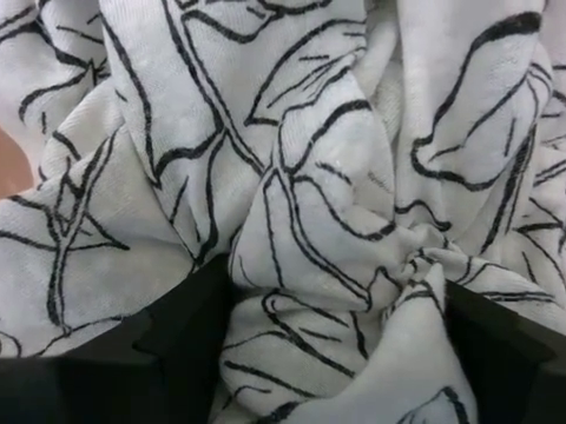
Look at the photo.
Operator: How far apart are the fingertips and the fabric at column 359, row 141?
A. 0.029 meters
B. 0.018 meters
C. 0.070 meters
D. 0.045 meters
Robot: D.
